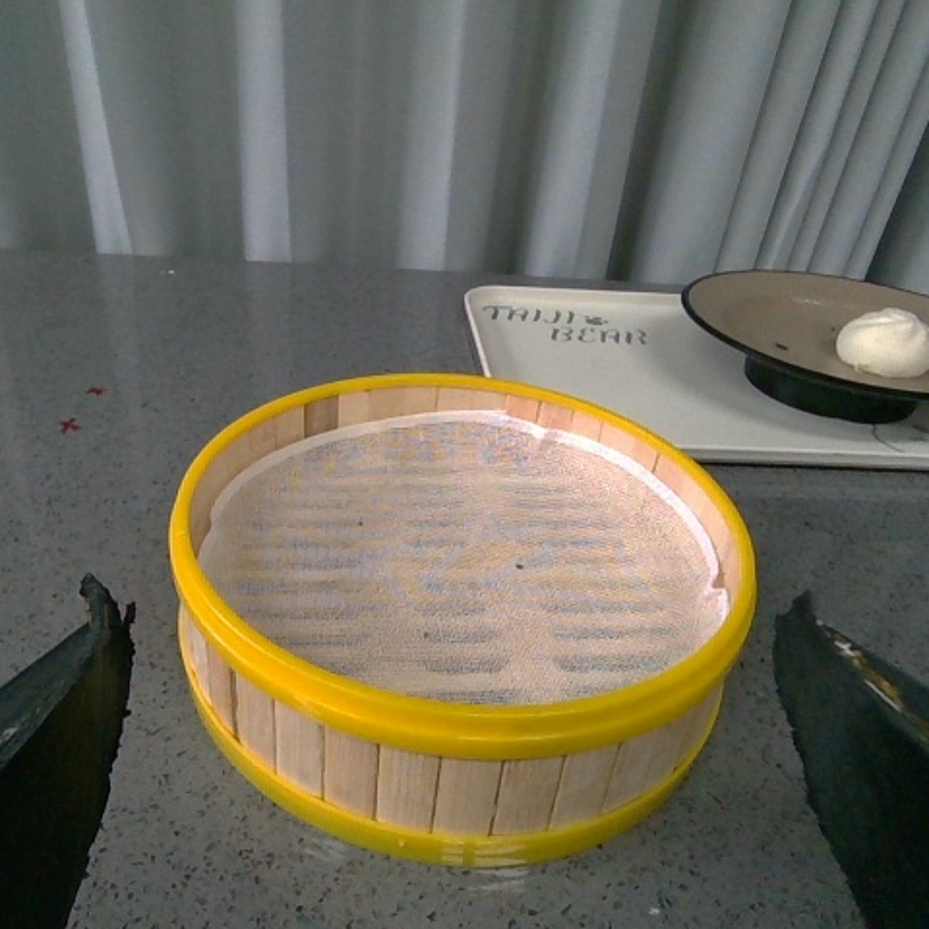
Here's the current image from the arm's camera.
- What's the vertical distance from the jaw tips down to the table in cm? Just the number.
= 16
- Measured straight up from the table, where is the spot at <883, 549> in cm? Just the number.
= 0
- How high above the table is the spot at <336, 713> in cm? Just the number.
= 6
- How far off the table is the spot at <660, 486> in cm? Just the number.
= 5
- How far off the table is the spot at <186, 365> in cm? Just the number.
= 0
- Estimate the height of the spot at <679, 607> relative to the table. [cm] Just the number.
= 3
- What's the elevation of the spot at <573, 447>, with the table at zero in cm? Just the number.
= 5
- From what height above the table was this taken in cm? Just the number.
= 23
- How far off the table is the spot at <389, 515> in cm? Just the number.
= 3
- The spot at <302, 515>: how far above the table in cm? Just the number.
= 3
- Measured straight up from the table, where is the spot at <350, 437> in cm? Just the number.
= 4
